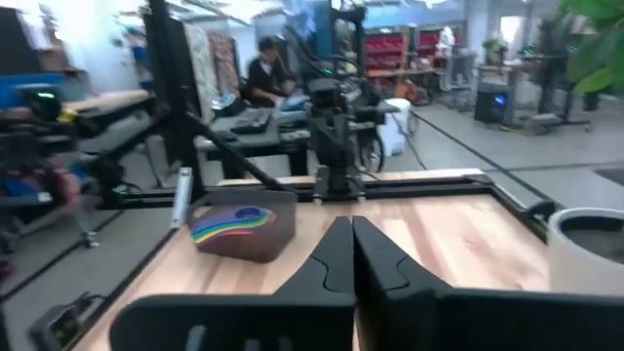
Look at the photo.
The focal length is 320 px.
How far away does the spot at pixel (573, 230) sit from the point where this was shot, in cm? It's roughly 39 centimeters from the lens.
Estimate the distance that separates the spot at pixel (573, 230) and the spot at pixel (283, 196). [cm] About 47 centimeters apart.
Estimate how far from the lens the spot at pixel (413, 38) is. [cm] It's about 506 centimeters away.
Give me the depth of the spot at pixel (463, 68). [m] 5.14 meters from the camera.
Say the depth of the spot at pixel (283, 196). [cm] Roughly 64 centimeters.
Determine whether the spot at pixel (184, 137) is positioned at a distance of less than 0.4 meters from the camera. nope
